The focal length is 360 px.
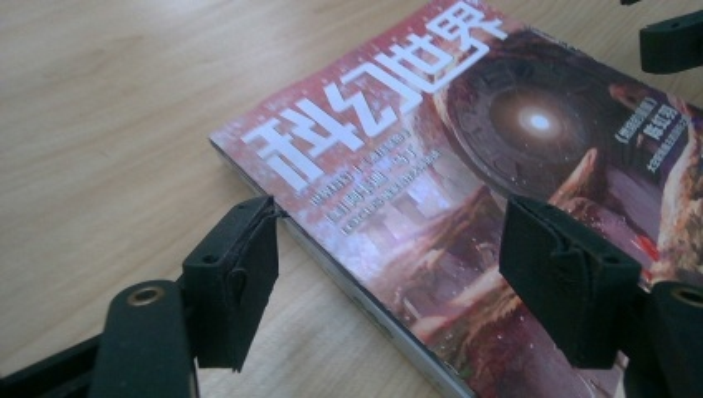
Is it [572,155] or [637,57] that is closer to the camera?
[572,155]

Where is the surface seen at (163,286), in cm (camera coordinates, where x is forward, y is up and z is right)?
(6.6, -1.6, -3.5)

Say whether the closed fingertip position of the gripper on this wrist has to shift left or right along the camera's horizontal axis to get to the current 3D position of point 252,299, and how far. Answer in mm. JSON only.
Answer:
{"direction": "left", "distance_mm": 32}

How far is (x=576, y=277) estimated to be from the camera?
0.226 feet

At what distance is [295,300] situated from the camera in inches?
5.74

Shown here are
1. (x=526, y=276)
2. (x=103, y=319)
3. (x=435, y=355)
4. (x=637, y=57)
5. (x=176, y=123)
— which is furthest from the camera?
(x=637, y=57)

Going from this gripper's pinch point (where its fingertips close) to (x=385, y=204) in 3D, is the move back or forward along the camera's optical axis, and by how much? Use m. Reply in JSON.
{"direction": "forward", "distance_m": 0.030}

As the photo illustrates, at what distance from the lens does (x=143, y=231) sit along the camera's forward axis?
0.160 meters

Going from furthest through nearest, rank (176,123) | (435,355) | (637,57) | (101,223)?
1. (637,57)
2. (176,123)
3. (101,223)
4. (435,355)

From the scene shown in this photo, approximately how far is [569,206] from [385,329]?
9.0 cm

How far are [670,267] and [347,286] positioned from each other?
12.1 cm

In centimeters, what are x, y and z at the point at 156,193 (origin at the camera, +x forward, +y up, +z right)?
(17.1, 0.2, -9.3)

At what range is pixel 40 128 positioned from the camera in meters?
0.190

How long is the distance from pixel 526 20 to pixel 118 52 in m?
0.289

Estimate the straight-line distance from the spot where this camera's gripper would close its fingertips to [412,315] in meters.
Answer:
0.034

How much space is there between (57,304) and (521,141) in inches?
8.18

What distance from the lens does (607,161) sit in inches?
6.34

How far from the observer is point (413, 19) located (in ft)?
0.710

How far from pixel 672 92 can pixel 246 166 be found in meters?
0.270

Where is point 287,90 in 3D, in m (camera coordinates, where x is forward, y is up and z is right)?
(0.177, 0.053, -0.031)

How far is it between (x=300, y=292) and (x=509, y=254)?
0.086 metres

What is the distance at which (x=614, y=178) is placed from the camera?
0.156 metres

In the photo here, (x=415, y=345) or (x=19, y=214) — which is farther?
(x=19, y=214)

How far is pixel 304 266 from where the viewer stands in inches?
6.07

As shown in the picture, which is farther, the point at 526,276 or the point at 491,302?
the point at 491,302

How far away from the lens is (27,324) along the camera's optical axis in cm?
13.6

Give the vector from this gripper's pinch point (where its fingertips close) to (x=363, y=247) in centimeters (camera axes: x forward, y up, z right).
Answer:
(1.9, -1.1, -0.6)
